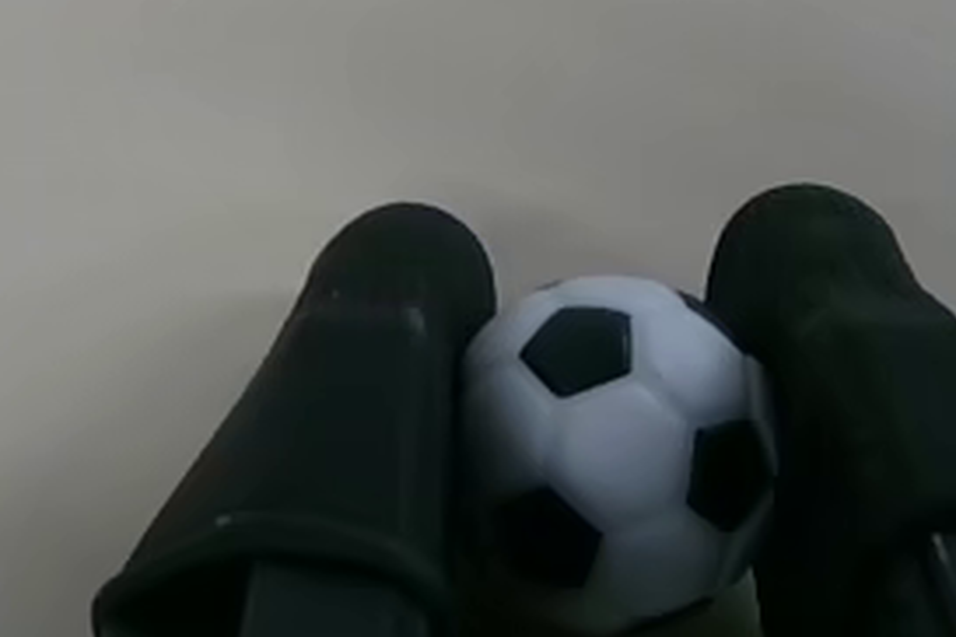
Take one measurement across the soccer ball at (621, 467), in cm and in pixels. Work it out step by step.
Physical span ~ 2.0 cm
Opposite edges: (606, 279), (635, 628)
Span in pixels = sqrt((635 - 606)**2 + (628 - 279)**2) = 350 px
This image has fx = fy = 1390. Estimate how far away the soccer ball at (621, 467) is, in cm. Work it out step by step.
Depth = focal length * physical span / span in pixels = 1390 * 2.0 / 350 = 7.9 cm
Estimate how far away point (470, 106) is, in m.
0.119
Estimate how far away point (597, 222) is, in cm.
11.1
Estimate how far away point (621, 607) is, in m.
0.077
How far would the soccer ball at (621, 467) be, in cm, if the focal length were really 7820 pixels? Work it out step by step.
Depth = focal length * physical span / span in pixels = 7820 * 2.0 / 350 = 44.7 cm
